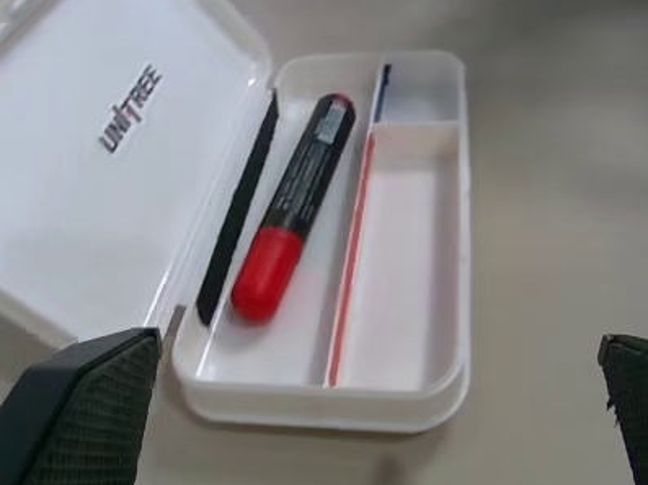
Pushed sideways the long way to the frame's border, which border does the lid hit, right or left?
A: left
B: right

B: right

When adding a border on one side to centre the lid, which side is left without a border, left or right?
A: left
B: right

B: right

